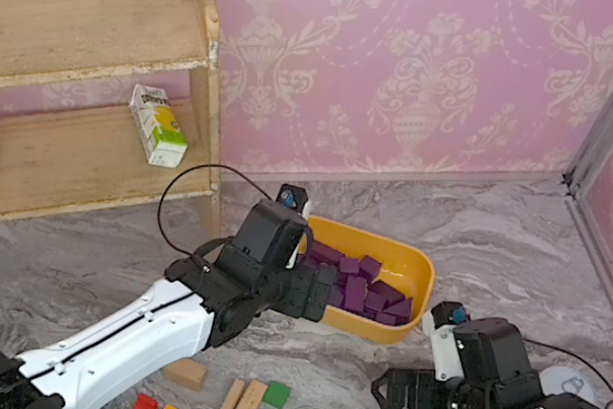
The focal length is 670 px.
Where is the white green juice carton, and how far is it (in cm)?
(163, 142), 90.5 cm
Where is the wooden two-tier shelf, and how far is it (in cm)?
(14, 99), 113.3 cm
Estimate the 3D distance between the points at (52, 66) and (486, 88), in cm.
72.6
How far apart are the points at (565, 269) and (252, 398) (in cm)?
57.5
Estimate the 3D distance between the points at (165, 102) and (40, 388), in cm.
57.8
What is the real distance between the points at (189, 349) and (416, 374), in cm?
31.4
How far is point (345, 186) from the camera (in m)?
1.222
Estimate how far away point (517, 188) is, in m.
1.221
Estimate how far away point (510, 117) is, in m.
1.162
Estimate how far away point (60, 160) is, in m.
0.957
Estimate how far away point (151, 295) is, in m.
0.604
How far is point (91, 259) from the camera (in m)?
1.123
